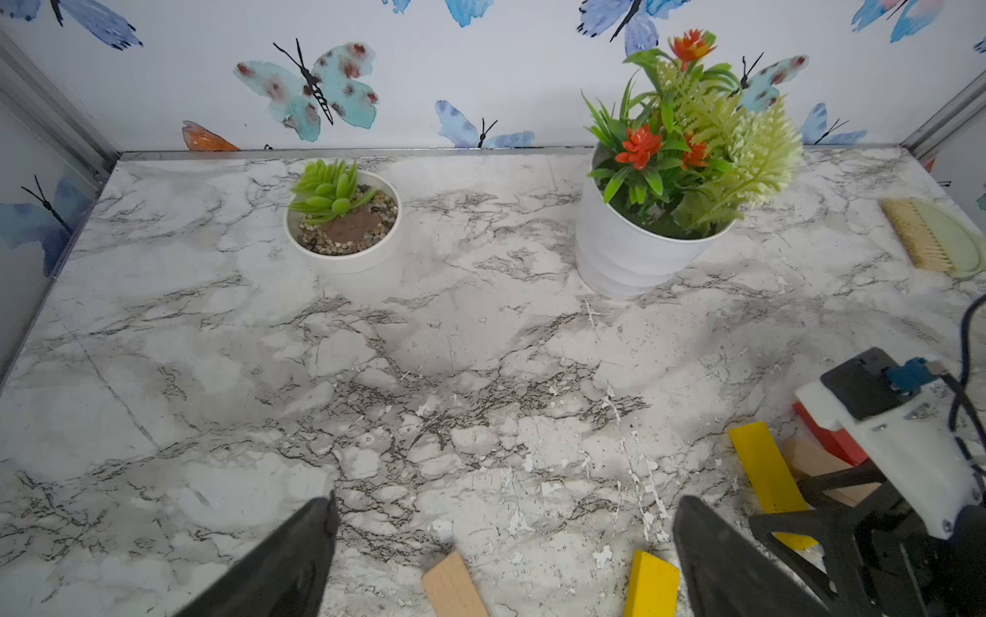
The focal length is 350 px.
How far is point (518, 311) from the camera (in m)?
0.357
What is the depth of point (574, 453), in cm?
30.1
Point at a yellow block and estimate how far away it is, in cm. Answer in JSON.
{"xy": [652, 596], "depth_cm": 24.8}
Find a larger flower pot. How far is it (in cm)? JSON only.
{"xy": [628, 260], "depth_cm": 29.8}
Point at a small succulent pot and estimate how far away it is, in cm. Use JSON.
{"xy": [364, 275], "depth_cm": 29.2}
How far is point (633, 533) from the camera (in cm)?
27.9
